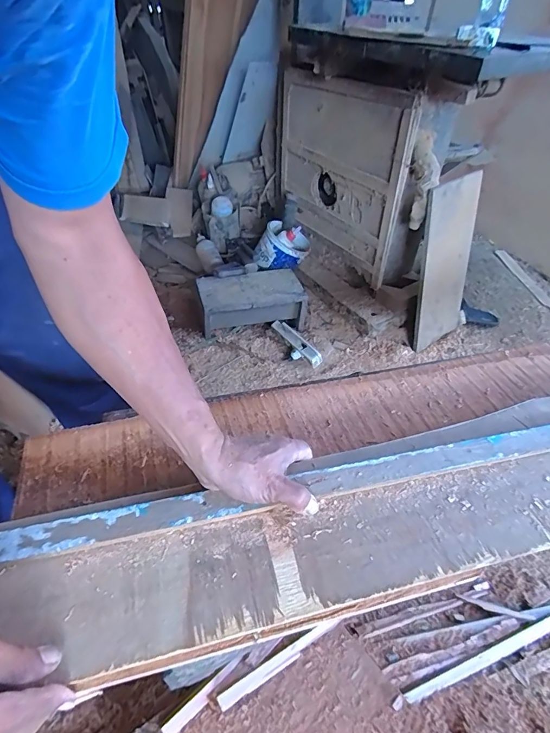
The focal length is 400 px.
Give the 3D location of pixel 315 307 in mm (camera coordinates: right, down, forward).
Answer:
(164, -238, 1593)

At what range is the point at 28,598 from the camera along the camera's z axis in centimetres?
34.2

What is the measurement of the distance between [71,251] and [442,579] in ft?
1.455

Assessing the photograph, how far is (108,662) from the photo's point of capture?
1.041ft

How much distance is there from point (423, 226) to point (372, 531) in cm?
117.8

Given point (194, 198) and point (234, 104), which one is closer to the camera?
point (234, 104)

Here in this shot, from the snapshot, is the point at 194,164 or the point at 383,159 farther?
the point at 194,164

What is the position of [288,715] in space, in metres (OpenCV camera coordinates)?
(0.021, 0.539, 0.613)

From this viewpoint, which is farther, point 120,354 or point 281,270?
point 281,270

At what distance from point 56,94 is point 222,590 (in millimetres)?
395

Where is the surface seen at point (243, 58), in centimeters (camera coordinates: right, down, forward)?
(-12.8, -126.3, 162.7)

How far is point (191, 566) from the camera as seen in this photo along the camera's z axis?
1.206 ft

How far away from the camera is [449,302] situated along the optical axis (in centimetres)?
151.2

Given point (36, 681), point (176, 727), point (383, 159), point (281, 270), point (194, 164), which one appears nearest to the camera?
point (36, 681)

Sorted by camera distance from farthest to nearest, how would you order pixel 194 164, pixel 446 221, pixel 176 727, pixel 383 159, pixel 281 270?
pixel 194 164 > pixel 281 270 > pixel 446 221 > pixel 383 159 > pixel 176 727

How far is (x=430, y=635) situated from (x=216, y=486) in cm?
66.5

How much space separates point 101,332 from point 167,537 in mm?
204

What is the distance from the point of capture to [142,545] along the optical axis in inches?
14.84

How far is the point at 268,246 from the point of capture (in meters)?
1.522

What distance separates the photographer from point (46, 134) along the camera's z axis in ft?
0.850

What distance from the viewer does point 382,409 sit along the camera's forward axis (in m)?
0.565

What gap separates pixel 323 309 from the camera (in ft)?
5.169

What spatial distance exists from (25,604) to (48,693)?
0.258 ft
